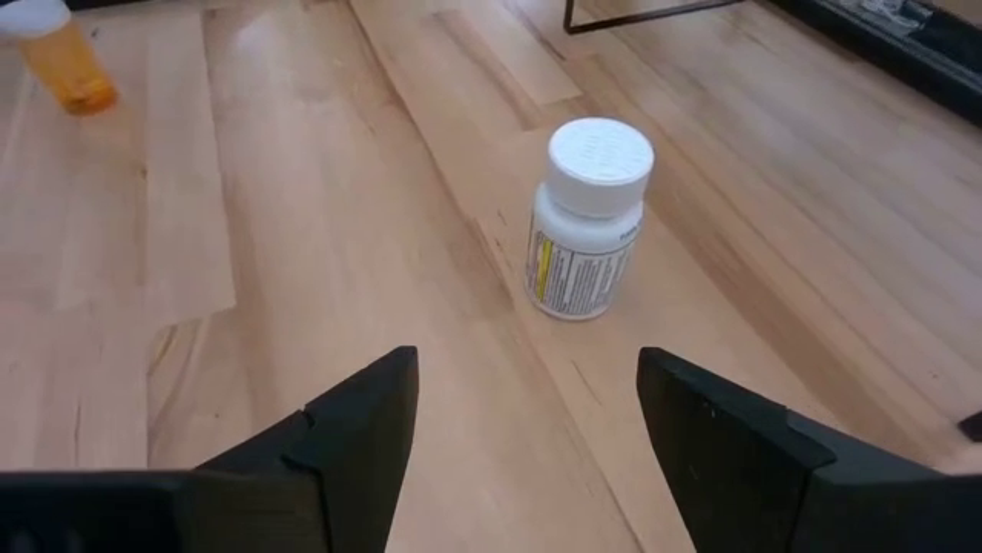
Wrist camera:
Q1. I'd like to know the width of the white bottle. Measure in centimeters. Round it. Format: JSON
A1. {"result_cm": 5}

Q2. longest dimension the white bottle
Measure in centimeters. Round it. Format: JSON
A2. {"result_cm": 10}

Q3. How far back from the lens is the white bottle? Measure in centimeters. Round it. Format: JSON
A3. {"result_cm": 21}

